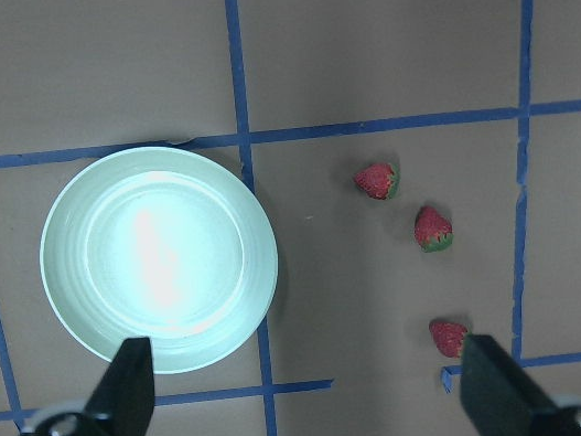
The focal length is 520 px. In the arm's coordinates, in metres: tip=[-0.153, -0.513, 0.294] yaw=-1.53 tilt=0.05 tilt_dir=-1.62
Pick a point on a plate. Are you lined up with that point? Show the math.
Plate: pixel (158, 248)
Where the gripper would land: (272, 197)
Error right in the picture ≈ -0.100 m
Error up in the picture ≈ -0.042 m
Picture right, in the arm's axes = (cos(yaw), sin(yaw)) = (cos(-1.53), sin(-1.53)) = (0.041, -0.999)
Picture up, in the arm's axes = (-sin(yaw), cos(yaw)) = (0.999, 0.041)
Move = error right * picture right + error up * picture up = -0.100 * (0.041, -0.999) + (-0.042) * (0.999, 0.041) = (-0.046, 0.098) m
Goal = tip + move = (-0.153, -0.513) + (-0.046, 0.098) = (-0.199, -0.415) m
Length of the move = sqrt((-0.046)^2 + 0.098^2) = 0.108 m
Lined up (within 0.02 m)? 0.108 >= 0.02, so no
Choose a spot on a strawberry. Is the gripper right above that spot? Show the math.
Strawberry: pixel (378, 179)
Where the gripper would land: (272, 197)
Error right in the picture ≈ 0.087 m
Error up in the picture ≈ 0.017 m
Picture right, in the arm's axes = (cos(yaw), sin(yaw)) = (cos(-1.53), sin(-1.53)) = (0.041, -0.999)
Picture up, in the arm's axes = (-sin(yaw), cos(yaw)) = (0.999, 0.041)
Move = error right * picture right + error up * picture up = 0.087 * (0.041, -0.999) + 0.017 * (0.999, 0.041) = (0.021, -0.086) m
Goal = tip + move = (-0.153, -0.513) + (0.021, -0.086) = (-0.132, -0.599) m
Length of the move = sqrt(0.021^2 + (-0.086)^2) = 0.089 m
Lined up (within 0.02 m)? 0.089 >= 0.02, so no
